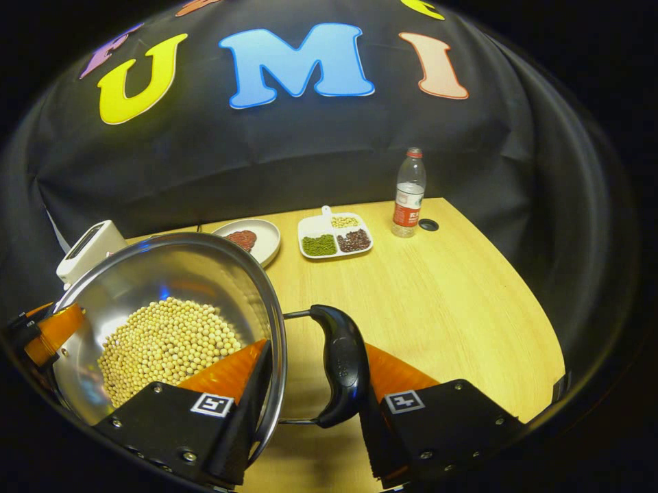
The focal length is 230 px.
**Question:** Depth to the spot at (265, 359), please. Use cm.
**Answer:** 10.3

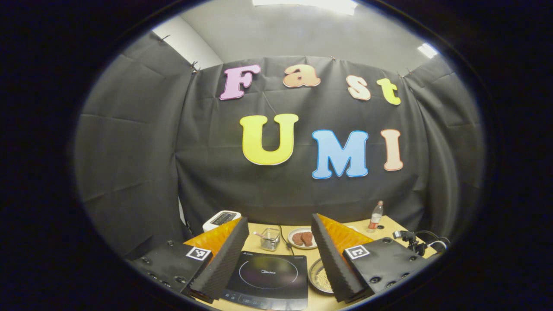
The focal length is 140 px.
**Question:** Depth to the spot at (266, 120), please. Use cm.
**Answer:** 84.1

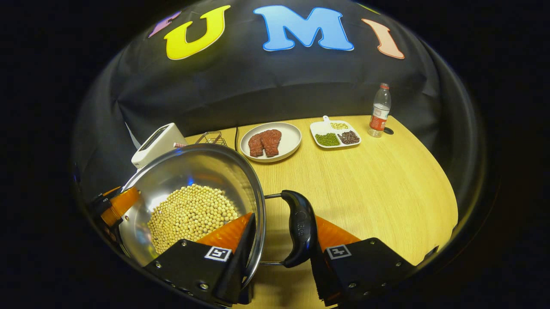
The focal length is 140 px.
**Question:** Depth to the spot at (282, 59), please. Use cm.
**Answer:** 36.7

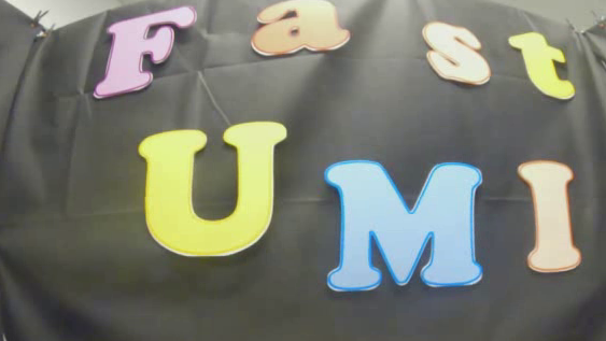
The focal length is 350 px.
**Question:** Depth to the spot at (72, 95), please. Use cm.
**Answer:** 86.9

